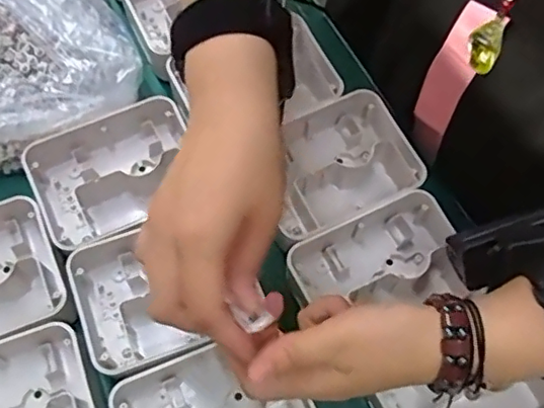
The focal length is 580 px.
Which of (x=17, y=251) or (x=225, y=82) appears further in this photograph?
(x=17, y=251)

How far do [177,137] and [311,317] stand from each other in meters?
0.23

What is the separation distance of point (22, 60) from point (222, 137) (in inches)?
11.54

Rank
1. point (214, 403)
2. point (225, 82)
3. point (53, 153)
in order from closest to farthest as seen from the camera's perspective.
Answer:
point (225, 82)
point (214, 403)
point (53, 153)

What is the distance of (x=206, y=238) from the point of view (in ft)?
0.88

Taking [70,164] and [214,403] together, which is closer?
[214,403]

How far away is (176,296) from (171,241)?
28 millimetres

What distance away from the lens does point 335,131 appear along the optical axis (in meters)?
0.51

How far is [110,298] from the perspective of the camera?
1.443 feet

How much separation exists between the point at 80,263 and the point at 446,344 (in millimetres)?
270

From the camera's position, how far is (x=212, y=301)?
0.900 ft

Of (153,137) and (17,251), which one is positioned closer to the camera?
(17,251)

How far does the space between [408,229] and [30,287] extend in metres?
0.30

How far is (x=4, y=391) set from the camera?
40.9 centimetres

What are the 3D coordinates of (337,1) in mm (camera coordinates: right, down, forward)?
(59, -180, 542)

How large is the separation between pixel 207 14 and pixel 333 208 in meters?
0.23

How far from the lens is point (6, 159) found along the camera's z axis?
47.4cm

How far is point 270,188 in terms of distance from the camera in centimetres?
27.9

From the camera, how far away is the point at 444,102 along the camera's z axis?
1.424 ft

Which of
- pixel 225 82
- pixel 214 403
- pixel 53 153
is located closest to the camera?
pixel 225 82

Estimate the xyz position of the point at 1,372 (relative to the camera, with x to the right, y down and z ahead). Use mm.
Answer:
(-200, 125, 416)

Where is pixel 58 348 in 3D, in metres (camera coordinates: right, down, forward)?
(-0.156, 0.106, 0.412)

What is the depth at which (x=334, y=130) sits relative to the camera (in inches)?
20.07
